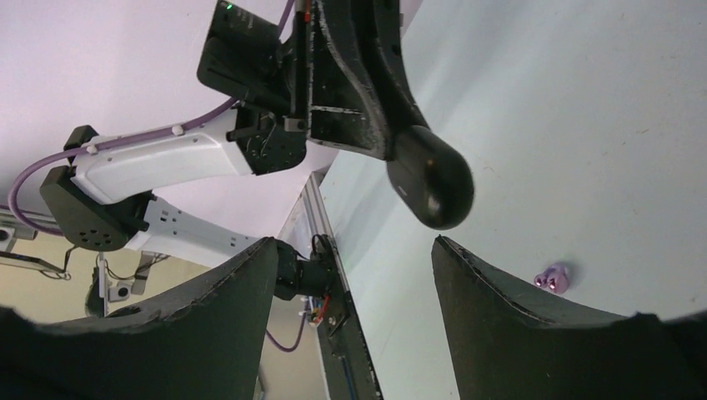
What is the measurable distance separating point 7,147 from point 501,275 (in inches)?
36.45

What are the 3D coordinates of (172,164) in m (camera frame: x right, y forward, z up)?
(-0.192, 0.372, 0.038)

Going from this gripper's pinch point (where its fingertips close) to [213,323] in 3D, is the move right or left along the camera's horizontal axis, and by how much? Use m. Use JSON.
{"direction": "left", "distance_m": 0.032}

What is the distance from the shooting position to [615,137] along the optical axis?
303 mm

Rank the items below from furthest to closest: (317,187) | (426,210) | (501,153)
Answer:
(317,187), (501,153), (426,210)

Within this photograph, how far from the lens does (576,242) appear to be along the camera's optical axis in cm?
31.1

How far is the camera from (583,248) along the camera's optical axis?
0.304 metres

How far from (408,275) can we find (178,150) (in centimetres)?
32.2

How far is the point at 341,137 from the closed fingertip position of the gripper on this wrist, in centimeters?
10.2

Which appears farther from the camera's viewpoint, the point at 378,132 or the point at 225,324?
the point at 378,132

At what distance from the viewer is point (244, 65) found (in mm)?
295

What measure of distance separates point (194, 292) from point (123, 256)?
0.993 m

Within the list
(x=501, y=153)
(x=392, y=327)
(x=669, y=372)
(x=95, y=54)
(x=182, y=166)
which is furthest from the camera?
(x=95, y=54)

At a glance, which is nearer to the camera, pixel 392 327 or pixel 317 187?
pixel 392 327

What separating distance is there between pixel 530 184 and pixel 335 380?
1.387 ft

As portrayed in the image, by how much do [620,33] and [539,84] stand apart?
7.9 cm

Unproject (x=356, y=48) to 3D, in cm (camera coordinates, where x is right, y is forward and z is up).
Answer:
(0.0, 21.7, 9.3)

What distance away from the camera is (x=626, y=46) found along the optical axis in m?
0.314

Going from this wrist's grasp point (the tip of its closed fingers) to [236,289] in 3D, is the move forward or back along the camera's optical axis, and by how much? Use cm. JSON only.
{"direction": "back", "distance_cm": 5.4}

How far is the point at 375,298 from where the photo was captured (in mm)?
543

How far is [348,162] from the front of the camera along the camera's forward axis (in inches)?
28.88

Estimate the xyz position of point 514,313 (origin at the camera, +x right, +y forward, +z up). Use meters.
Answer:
(0.032, 0.072, -0.023)

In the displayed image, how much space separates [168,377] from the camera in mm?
63

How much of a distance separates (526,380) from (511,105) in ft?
1.303

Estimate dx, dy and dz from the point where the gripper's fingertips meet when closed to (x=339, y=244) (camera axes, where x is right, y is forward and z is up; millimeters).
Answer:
(-31, 534, -65)

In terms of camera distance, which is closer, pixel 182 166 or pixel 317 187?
pixel 182 166

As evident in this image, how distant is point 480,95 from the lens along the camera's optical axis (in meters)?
0.454
